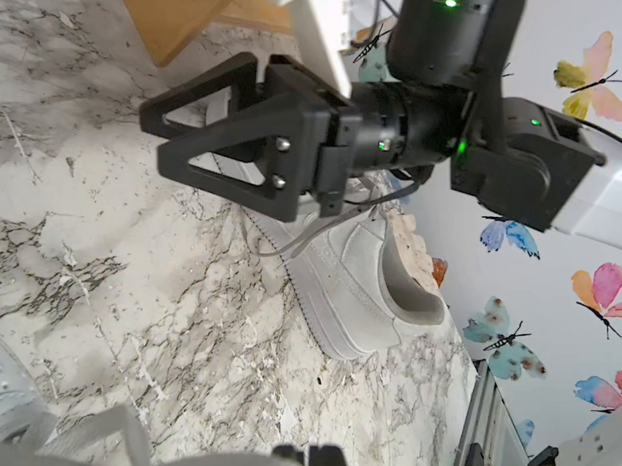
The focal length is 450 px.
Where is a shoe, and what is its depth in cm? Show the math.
Position in the image: (363, 303)
Endpoints: (296, 294), (396, 240)
Apparent size = sqrt((396 - 296)^2 + (294 - 240)^2) = 114 px
Physical size: about 10.9 cm
Depth = focal length * physical size / apparent size = 450 * 10.9 / 114 = 43.0 cm
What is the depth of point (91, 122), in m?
0.329
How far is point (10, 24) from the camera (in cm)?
30.5
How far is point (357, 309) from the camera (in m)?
0.407
